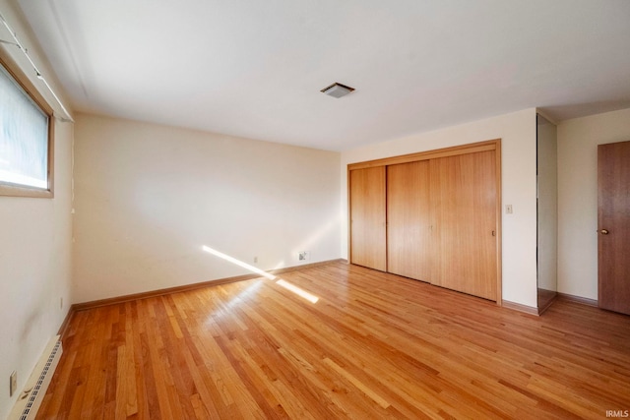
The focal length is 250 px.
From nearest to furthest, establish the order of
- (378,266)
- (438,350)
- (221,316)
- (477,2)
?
(477,2) → (438,350) → (221,316) → (378,266)

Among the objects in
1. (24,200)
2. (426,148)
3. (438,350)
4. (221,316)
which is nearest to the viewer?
(24,200)

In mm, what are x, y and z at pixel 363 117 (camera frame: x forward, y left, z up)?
(3330, -656, 1245)

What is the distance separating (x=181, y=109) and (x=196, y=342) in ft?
8.68

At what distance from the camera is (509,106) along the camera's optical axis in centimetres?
295

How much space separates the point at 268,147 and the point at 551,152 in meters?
4.34

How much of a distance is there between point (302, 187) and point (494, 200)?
10.6ft

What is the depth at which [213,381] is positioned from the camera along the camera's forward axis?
187cm

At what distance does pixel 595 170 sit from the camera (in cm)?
322

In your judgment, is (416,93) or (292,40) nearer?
(292,40)

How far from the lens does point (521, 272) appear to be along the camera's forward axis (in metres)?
3.10

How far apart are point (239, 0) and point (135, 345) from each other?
9.61 feet

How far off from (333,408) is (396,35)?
2.53 metres

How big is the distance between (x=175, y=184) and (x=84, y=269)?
5.05 feet

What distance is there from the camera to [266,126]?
372 cm

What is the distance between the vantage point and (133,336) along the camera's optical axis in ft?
8.17

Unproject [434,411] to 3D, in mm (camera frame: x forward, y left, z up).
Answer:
(1577, -762, -1286)

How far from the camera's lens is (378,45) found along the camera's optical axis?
1810 millimetres

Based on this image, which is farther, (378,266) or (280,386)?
(378,266)

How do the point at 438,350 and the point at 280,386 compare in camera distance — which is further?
the point at 438,350

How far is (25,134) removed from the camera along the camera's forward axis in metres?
1.80

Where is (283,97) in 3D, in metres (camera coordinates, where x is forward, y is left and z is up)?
(2.72, 0.35, 1.23)

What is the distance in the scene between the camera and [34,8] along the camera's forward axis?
1478 millimetres
